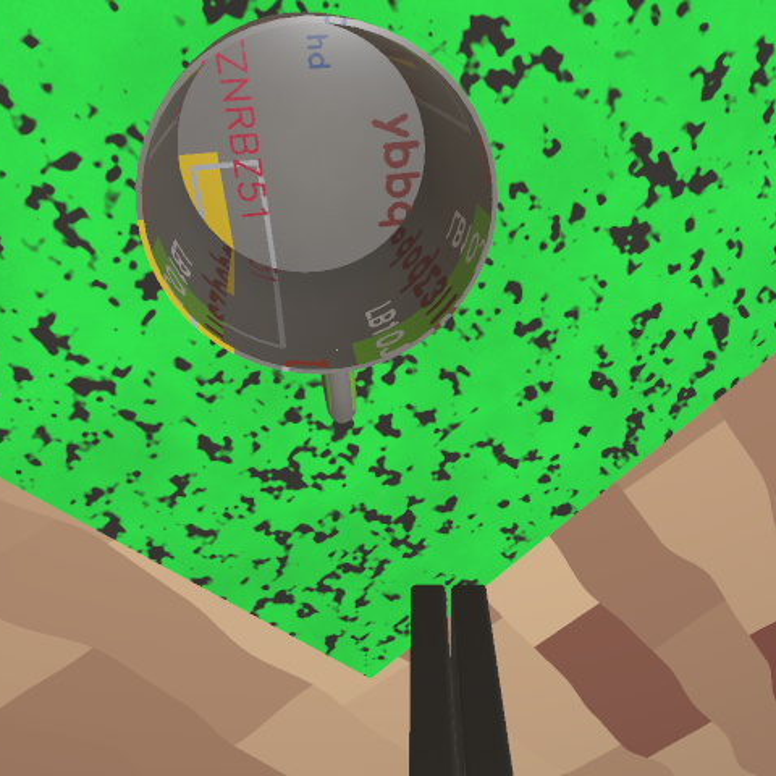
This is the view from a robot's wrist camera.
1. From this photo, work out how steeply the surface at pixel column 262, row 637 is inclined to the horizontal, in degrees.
0°
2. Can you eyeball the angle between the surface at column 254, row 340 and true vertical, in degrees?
1°
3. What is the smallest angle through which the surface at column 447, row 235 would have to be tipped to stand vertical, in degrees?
2°
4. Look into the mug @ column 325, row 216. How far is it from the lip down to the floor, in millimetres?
75mm
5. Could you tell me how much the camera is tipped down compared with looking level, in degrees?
59°
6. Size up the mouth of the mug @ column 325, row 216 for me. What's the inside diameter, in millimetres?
94mm
